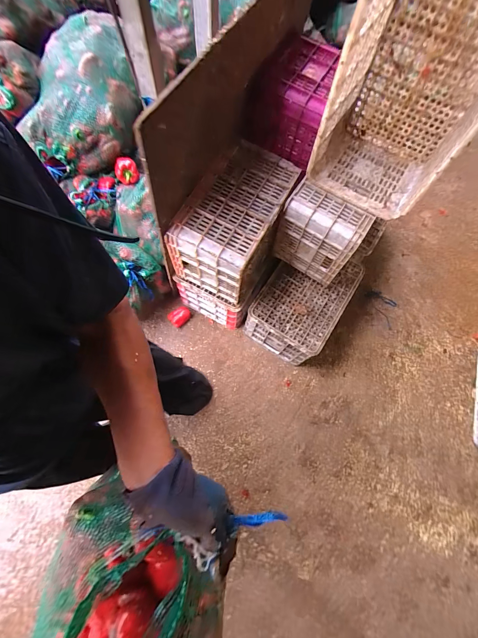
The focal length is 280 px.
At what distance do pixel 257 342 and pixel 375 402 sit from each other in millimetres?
658

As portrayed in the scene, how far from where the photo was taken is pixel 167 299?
145.5 cm

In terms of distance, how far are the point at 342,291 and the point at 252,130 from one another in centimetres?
74.2

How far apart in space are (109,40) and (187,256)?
36.21 inches

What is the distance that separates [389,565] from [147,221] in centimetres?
178.3

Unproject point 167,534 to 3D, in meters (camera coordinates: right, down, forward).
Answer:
(-0.094, 0.281, 0.362)

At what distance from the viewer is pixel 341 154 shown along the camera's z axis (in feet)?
3.442

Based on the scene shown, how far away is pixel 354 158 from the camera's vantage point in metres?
1.023

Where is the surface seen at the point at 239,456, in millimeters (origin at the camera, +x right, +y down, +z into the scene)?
(3, 642, 1289)

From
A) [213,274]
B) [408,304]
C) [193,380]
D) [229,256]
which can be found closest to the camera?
[193,380]

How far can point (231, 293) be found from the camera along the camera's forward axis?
1.085 m

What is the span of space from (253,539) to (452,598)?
86.5 cm

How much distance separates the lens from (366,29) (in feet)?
2.136

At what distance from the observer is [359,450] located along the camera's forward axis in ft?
4.308

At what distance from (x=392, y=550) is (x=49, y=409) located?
1.520 m

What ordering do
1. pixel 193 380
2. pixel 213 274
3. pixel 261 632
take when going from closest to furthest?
1. pixel 193 380
2. pixel 213 274
3. pixel 261 632

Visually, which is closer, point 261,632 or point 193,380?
point 193,380

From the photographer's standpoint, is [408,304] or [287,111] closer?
[287,111]

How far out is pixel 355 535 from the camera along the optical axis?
1221mm

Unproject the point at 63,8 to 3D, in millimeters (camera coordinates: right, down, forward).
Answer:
(-780, -1377, 1228)

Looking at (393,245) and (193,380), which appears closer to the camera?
(193,380)

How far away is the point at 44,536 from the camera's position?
1.144 meters

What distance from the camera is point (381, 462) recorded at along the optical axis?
130.1cm
